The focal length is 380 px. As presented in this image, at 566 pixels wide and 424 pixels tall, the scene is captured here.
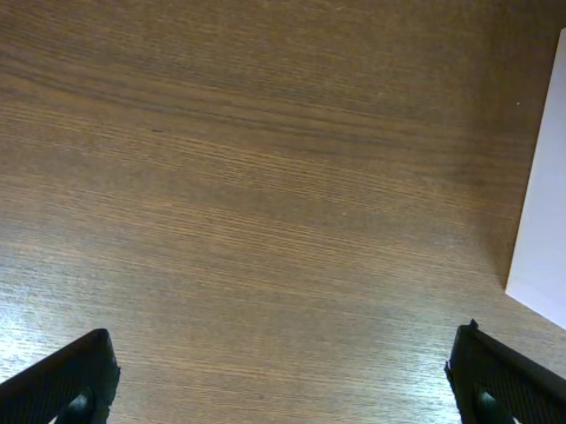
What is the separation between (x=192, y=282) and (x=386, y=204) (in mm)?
147

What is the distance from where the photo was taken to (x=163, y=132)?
254 mm

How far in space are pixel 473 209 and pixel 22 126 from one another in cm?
31.2

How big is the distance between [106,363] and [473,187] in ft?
0.85

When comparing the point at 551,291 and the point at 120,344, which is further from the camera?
the point at 120,344

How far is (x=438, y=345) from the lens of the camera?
0.951ft

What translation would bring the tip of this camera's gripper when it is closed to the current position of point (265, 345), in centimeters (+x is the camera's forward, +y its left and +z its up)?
(18.8, 1.3, -6.5)

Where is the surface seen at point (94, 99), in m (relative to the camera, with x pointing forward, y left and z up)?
(0.249, 0.122, 0.073)

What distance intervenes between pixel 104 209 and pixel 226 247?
0.09 m

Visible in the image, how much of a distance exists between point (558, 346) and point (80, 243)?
14.44 inches

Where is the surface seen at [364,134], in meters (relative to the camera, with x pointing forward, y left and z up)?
(0.261, -0.056, 0.053)

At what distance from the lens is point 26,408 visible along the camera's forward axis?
6.4cm

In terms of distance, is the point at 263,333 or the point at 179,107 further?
the point at 263,333

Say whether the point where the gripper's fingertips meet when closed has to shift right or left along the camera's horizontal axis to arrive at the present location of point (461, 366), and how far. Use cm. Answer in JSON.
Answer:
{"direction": "right", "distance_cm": 4.2}

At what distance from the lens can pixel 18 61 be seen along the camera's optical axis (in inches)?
9.56

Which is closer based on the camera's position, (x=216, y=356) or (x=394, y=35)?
(x=394, y=35)

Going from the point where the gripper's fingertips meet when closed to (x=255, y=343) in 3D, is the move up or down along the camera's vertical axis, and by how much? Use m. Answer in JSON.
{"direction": "down", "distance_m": 0.063}

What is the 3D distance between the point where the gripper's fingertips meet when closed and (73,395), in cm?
4.6

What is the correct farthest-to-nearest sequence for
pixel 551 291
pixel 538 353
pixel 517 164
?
pixel 538 353, pixel 517 164, pixel 551 291

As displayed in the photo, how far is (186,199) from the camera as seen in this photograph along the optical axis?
262 mm

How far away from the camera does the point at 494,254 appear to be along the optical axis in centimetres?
28.0

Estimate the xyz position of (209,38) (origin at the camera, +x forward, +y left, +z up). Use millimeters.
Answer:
(246, 47, 112)

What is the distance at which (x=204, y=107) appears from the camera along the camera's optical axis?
0.830ft

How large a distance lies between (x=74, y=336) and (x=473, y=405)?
0.28 meters

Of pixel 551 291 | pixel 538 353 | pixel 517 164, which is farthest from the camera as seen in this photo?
pixel 538 353

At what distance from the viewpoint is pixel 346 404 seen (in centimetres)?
29.4

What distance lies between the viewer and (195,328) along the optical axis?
278 mm
